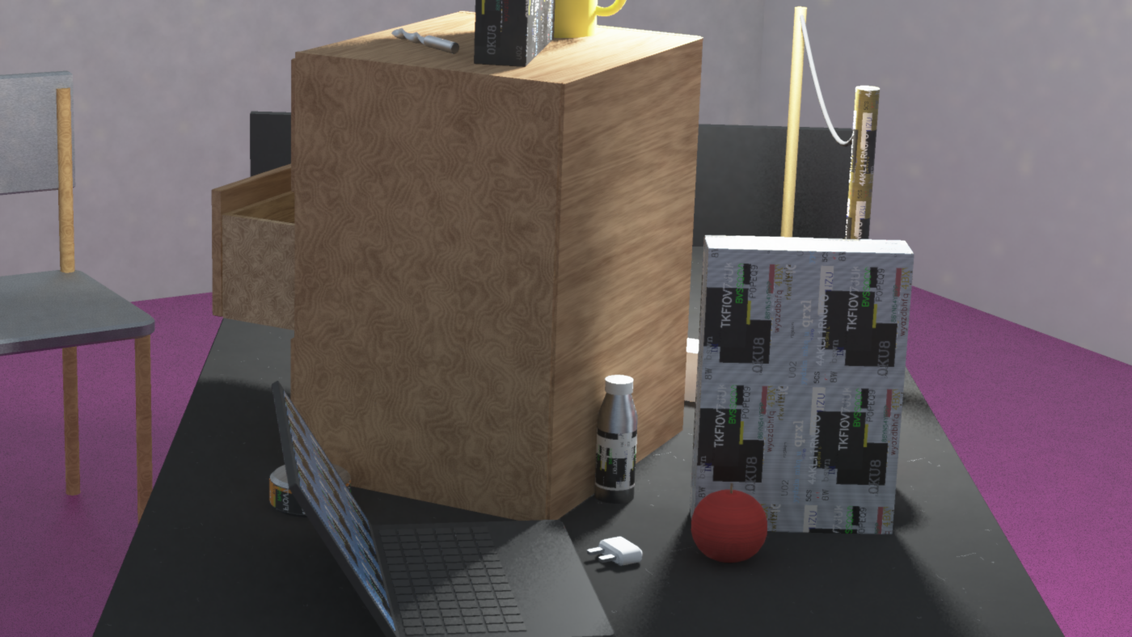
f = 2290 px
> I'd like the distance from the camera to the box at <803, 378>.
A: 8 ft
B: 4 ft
A
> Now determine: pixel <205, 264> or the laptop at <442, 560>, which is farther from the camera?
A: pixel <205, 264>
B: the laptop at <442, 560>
A
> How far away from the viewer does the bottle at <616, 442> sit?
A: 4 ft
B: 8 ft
B
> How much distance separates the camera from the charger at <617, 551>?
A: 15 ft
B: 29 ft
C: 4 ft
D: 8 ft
D
